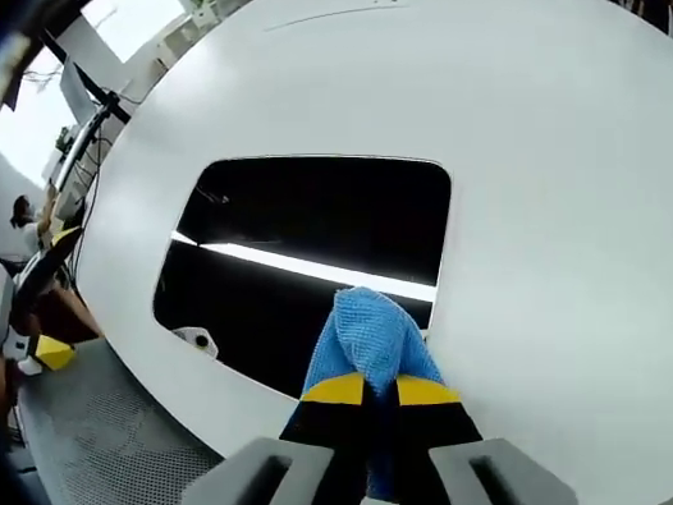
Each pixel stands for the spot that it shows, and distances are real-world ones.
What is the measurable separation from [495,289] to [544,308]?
3.2 cm

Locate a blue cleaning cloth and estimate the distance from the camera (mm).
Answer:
(370, 340), 97 mm

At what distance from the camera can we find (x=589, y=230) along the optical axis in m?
0.115

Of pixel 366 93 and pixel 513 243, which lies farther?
pixel 366 93

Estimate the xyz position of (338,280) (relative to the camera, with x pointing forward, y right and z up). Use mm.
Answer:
(151, 1, -16)

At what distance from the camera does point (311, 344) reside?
0.470ft

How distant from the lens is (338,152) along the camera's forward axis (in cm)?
19.3

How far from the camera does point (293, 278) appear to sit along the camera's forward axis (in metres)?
0.161

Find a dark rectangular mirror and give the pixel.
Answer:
(314,244)

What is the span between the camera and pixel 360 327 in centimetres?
10.1

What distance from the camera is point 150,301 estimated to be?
21.4cm

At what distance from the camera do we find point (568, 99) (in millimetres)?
150

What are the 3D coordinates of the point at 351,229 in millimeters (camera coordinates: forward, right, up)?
(160, 9, 14)

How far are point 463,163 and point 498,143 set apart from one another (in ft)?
0.116

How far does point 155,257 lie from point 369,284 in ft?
0.732

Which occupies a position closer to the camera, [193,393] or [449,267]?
[449,267]

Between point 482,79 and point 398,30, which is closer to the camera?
point 482,79

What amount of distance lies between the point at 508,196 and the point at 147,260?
0.326 m

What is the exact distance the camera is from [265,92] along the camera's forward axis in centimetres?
27.4
